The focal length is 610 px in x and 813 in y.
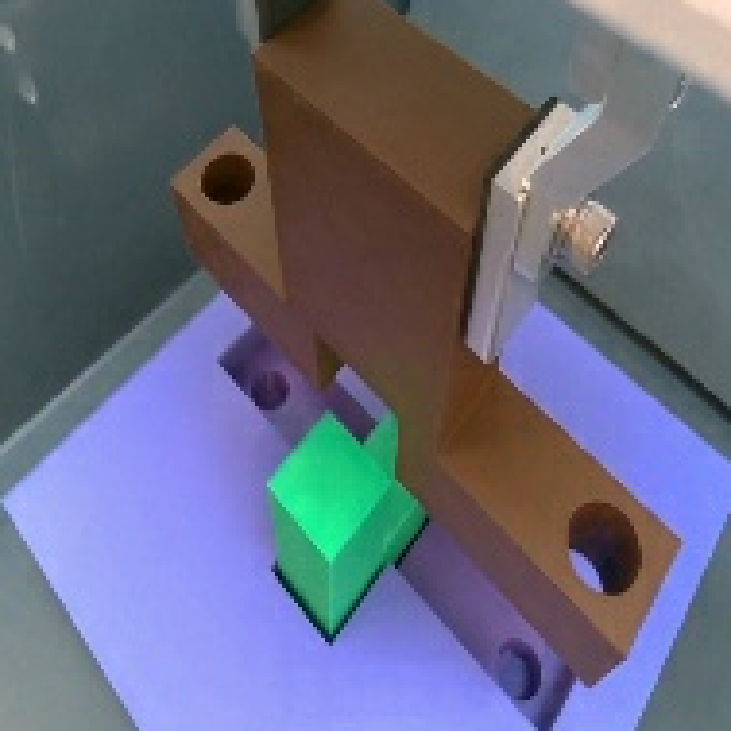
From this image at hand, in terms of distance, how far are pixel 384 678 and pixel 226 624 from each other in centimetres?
6.2

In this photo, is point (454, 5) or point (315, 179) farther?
point (454, 5)

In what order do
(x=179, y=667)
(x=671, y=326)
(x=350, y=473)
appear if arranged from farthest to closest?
(x=671, y=326), (x=179, y=667), (x=350, y=473)

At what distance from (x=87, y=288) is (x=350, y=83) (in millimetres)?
253

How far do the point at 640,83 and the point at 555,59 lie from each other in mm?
321

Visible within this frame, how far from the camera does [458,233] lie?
0.111 metres

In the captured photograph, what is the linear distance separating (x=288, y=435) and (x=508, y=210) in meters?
0.206

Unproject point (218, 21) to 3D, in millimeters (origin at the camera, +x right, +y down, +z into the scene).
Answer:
(-82, -145, 332)

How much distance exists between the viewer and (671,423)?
28.3 centimetres

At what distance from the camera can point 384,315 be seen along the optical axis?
0.485ft

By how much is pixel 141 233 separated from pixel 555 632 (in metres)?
0.276

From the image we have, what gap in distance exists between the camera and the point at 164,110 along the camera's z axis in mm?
330

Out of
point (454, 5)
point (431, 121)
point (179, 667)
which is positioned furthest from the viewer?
point (454, 5)

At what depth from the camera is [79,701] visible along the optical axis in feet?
0.877

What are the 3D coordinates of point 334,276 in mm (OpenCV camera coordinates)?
(-8, -17, 156)

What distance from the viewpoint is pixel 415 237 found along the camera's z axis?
0.398 feet

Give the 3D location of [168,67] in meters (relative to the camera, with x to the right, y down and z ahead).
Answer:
(-0.108, -0.122, 0.323)

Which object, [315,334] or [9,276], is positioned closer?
[315,334]

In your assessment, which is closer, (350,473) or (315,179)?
(315,179)

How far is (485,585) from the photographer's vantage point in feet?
0.871

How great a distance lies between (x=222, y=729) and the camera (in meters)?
0.218

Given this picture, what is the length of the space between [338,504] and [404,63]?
0.110 metres

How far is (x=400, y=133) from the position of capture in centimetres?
12.0
